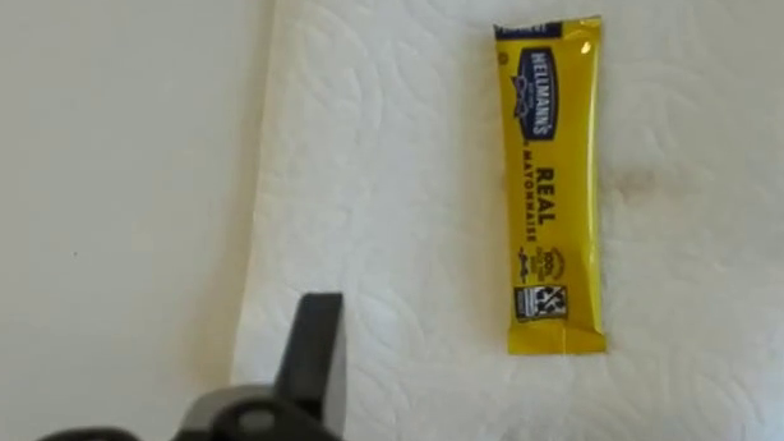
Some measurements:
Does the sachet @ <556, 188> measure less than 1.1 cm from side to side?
no

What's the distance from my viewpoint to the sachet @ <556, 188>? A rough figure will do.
26 cm

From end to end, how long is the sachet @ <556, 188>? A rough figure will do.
10 cm

